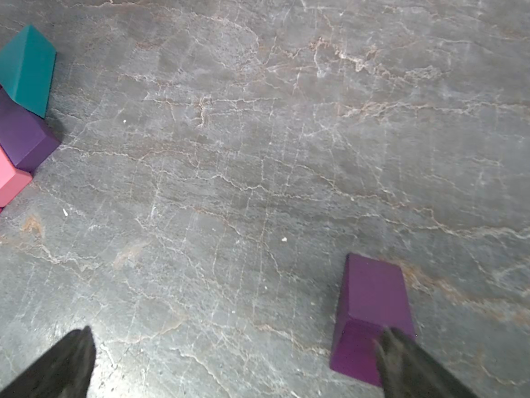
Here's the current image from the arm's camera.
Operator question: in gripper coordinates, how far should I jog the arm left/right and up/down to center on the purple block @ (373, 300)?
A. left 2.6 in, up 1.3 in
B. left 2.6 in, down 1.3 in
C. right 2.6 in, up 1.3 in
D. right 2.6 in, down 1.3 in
D
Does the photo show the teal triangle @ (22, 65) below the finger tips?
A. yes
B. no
B
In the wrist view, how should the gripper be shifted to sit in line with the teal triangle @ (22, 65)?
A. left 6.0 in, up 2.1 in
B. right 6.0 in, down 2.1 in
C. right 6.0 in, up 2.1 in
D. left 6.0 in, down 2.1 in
A
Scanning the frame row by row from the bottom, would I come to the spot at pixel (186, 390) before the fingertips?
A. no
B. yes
B
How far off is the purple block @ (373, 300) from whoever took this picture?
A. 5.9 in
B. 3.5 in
A
